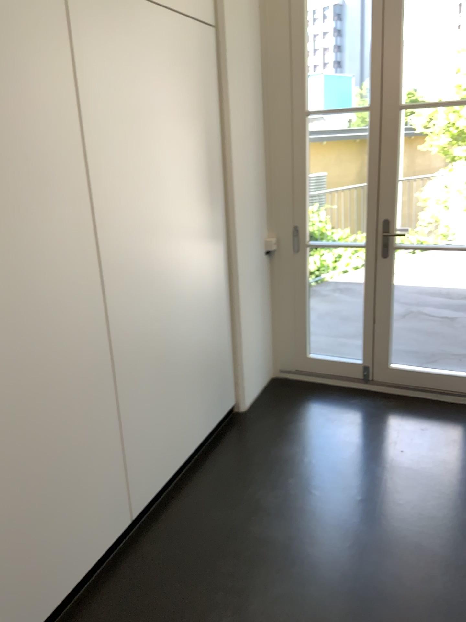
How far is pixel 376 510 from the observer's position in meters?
2.29

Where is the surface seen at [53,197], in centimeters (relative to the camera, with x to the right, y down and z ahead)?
(-57, -34, 167)

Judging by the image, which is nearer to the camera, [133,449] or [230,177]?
[133,449]

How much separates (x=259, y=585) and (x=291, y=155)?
2.36 meters

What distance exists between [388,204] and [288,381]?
134cm

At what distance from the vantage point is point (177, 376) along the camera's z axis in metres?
2.54

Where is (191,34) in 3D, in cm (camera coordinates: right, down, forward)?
(-18, -124, 239)

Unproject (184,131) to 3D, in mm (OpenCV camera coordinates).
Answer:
(-220, -802, 2418)

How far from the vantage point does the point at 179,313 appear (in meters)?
2.51

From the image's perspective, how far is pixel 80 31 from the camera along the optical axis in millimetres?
1719

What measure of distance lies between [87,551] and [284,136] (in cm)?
248

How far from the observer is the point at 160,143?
2.24m

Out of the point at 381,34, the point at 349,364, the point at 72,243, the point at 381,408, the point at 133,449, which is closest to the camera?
the point at 72,243

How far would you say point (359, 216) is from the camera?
10.2ft

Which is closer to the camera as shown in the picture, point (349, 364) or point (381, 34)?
point (381, 34)

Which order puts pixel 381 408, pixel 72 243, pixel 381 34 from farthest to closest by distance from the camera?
1. pixel 381 408
2. pixel 381 34
3. pixel 72 243

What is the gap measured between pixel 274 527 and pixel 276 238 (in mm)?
1784

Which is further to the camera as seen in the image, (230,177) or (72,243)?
(230,177)

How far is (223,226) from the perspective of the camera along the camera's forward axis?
288cm

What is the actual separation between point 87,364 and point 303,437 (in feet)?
4.78

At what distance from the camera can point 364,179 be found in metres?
3.04

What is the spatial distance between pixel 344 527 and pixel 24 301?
1580mm

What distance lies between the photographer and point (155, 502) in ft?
7.84
